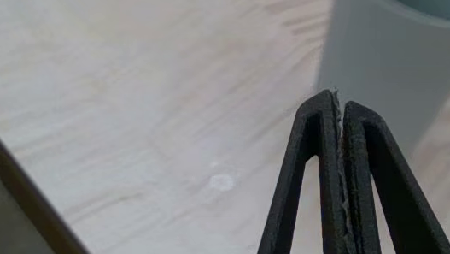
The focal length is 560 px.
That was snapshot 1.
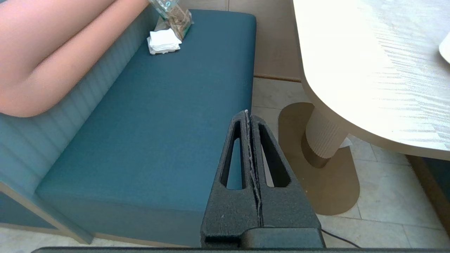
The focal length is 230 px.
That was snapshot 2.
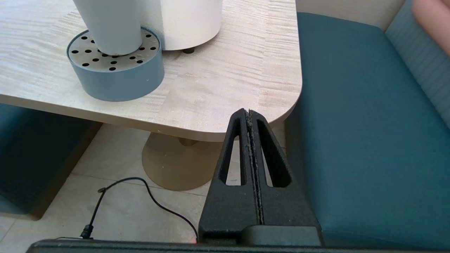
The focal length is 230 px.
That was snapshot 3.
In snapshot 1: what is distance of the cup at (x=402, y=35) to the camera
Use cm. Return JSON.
{"estimate_cm": 23.0}
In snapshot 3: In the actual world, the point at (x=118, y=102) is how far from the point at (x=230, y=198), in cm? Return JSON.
{"estimate_cm": 27.9}
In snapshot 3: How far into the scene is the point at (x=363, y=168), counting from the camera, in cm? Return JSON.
{"estimate_cm": 63.6}
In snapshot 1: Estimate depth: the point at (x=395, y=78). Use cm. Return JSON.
{"estimate_cm": 24.8}
